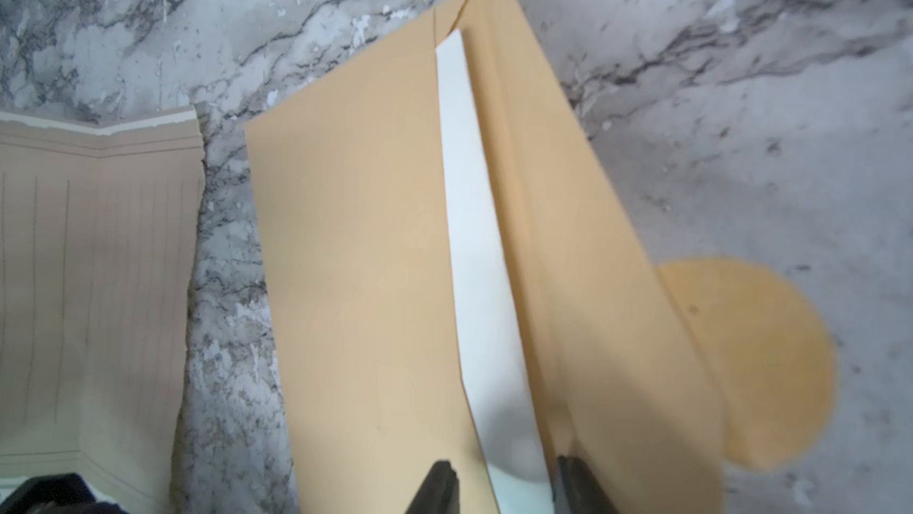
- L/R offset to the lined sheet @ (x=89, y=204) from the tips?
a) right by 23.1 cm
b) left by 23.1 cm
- b
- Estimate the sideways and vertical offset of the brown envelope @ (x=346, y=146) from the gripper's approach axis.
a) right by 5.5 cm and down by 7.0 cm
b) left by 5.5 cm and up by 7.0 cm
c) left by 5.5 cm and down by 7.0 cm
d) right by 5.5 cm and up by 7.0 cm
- b
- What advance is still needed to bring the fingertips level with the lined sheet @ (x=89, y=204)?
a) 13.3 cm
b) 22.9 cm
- a
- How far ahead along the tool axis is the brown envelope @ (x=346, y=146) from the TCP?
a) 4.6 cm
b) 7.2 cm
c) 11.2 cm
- b
